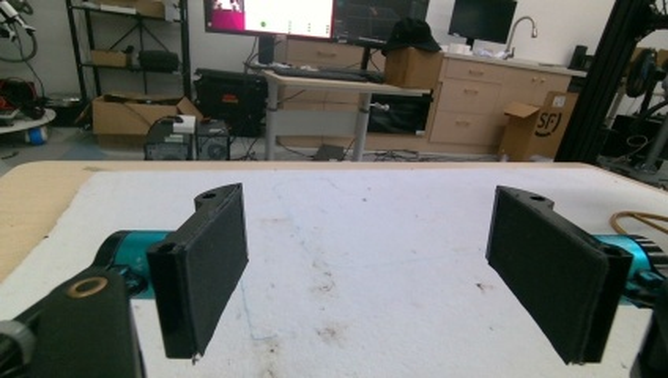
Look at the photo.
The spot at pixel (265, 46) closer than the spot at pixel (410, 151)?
yep
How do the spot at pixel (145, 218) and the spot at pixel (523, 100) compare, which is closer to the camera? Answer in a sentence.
The spot at pixel (145, 218) is closer to the camera.
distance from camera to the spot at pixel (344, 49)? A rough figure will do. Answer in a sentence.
It's about 2.6 metres away.
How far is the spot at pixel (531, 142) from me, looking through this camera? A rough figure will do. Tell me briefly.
About 2.8 metres from the camera.
